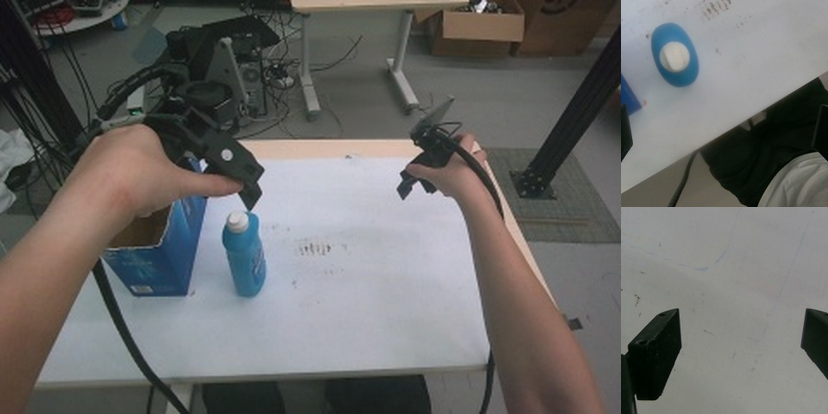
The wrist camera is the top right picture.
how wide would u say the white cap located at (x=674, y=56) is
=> 1.3 inches
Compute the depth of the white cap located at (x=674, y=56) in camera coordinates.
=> 7.7 inches
